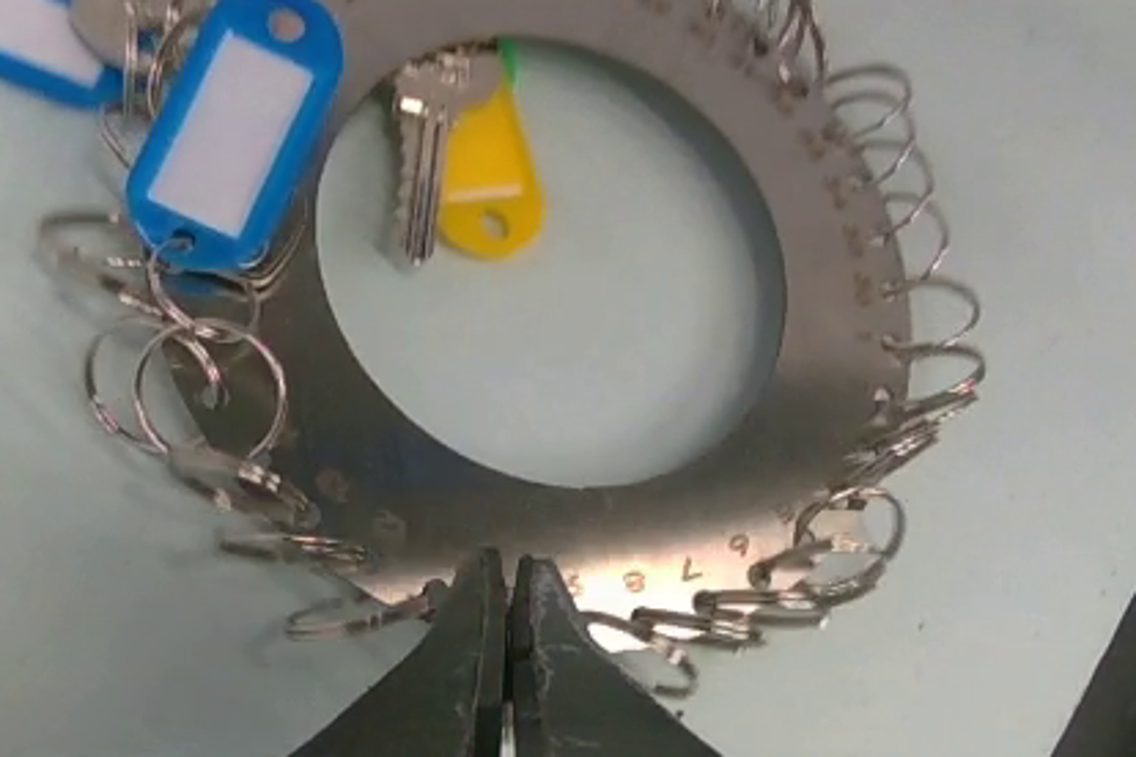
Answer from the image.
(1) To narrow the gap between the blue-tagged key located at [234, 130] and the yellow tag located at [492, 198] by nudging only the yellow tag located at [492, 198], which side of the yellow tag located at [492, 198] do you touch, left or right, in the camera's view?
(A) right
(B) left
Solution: A
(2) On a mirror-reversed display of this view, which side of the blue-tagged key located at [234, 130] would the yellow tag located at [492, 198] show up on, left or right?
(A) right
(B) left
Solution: B
